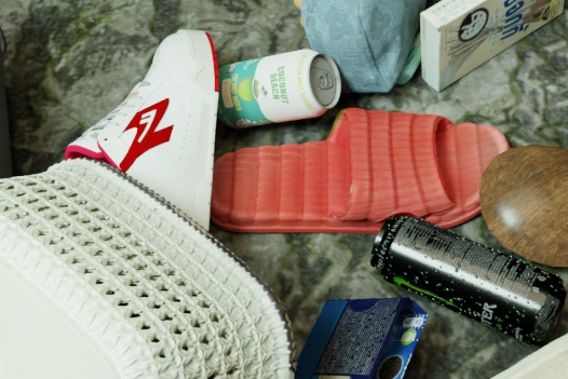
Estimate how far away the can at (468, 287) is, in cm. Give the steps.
Edges: (376, 237), (559, 319)
Physical size parallel to the image plane ≈ 14.4 cm
Size in pixels = sqrt((559 - 376)^2 + (319 - 237)^2) = 201 px
Focal length ≈ 990 px
Distance from the camera = focal length * physical size / size in pixels = 990 * 14.4 / 201 = 70.9 cm
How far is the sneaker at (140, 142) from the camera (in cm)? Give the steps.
Edges: (201, 30), (201, 228)
Physical size parallel to the image plane ≈ 15.3 cm
Size in pixels = 228 - 30 = 198 px
Distance from the camera = focal length * physical size / size in pixels = 990 * 15.3 / 198 = 76.5 cm
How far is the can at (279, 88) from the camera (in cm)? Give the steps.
Edges: (219, 98), (341, 79)
Physical size parallel to the image plane ≈ 10.1 cm
Size in pixels = sqrt((341 - 219)^2 + (98 - 79)^2) = 123 px
Distance from the camera = focal length * physical size / size in pixels = 990 * 10.1 / 123 = 81.3 cm
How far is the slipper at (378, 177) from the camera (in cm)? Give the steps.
Edges: (212, 170), (484, 170)
Physical size parallel to the image plane ≈ 21.3 cm
Size in pixels = 484 - 212 = 272 px
Distance from the camera = focal length * physical size / size in pixels = 990 * 21.3 / 272 = 77.5 cm
